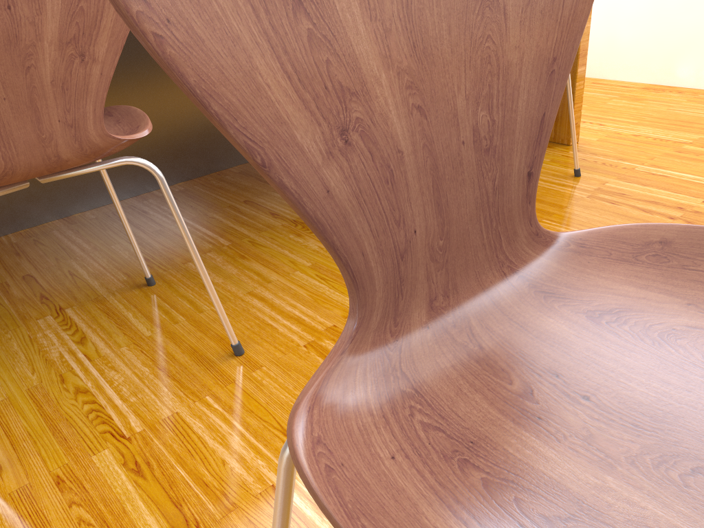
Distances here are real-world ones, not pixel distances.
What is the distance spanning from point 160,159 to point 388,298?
1604 millimetres

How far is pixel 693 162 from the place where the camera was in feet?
5.67

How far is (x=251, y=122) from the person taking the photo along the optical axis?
29 centimetres

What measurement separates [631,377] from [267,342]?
2.57ft

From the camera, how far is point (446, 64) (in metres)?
0.38

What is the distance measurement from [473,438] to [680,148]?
1828mm

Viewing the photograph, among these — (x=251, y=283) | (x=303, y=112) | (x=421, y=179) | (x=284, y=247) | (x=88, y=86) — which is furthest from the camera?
(x=284, y=247)

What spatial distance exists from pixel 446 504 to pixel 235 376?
756mm

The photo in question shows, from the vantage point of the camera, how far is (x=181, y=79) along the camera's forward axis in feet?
0.88

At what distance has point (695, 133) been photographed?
1.97 metres

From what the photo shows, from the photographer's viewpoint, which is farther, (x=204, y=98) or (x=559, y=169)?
(x=559, y=169)

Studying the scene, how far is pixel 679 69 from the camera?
2.51 m

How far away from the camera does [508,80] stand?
42 centimetres

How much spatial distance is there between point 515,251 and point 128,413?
712 mm

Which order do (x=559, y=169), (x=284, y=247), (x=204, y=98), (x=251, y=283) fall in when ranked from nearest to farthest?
(x=204, y=98), (x=251, y=283), (x=284, y=247), (x=559, y=169)

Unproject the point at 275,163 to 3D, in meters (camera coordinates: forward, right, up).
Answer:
(0.31, -0.04, 0.05)

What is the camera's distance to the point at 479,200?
1.37 feet

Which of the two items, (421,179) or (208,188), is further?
(208,188)

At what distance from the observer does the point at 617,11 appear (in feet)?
8.58

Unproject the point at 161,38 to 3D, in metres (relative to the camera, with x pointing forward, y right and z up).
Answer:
(0.26, -0.08, 0.09)

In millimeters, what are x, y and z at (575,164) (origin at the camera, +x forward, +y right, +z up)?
(1681, 615, 274)

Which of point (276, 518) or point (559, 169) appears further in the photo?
point (559, 169)

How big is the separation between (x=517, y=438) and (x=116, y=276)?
1.20 m
